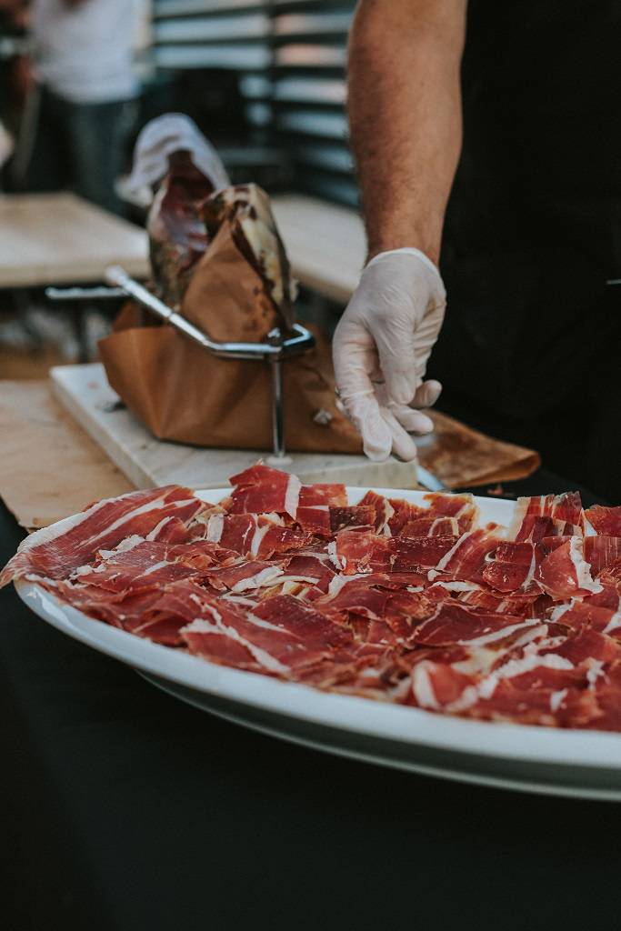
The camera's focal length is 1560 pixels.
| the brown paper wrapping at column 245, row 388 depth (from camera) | 59.6in |
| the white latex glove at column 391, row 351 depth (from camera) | 53.7in |
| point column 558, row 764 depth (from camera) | 37.2in |
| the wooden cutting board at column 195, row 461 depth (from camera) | 58.7in |
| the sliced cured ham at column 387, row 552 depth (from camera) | 46.3in |
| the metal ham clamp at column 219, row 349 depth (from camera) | 57.1in |
